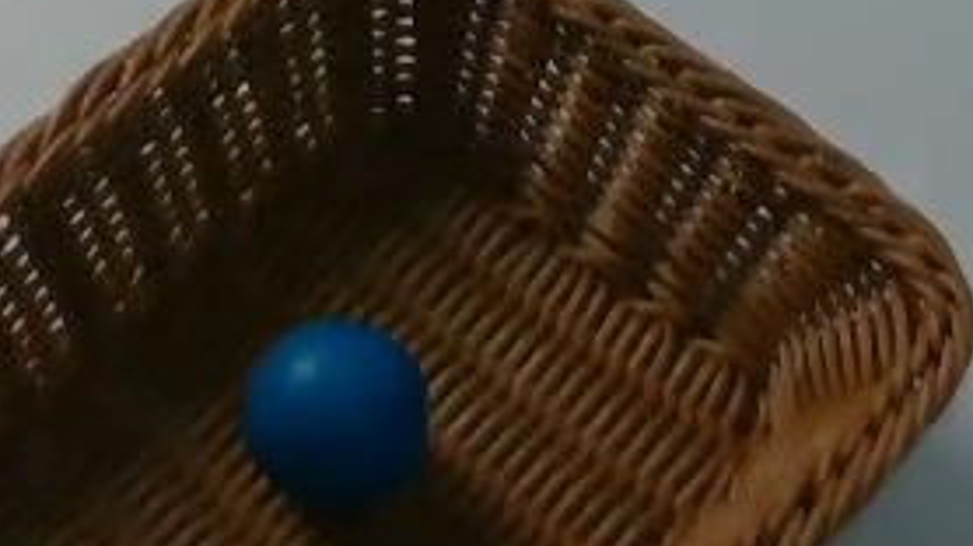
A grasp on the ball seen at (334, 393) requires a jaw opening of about 0.043 m.
